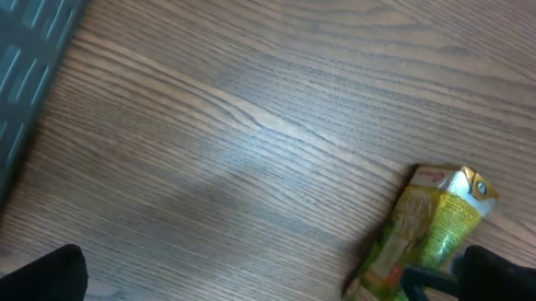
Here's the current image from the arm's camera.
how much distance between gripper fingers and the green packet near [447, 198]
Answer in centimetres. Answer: The gap is 19.4 cm.
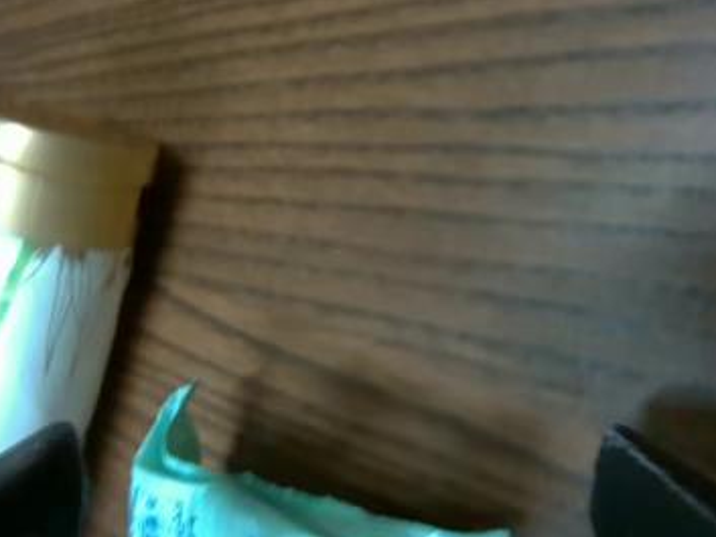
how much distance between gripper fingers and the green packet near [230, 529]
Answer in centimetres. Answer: The gap is 3.4 cm.
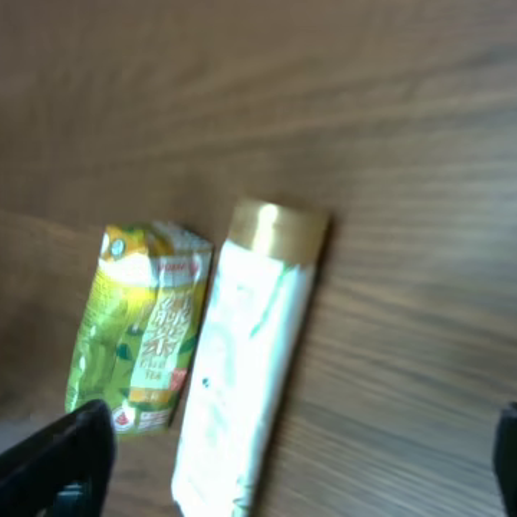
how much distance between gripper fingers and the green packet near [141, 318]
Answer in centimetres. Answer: The gap is 19.8 cm.
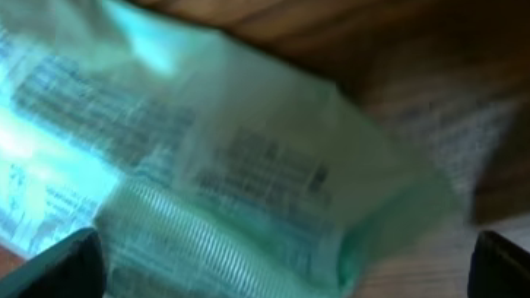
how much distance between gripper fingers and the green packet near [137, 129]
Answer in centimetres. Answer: The gap is 4.4 cm.
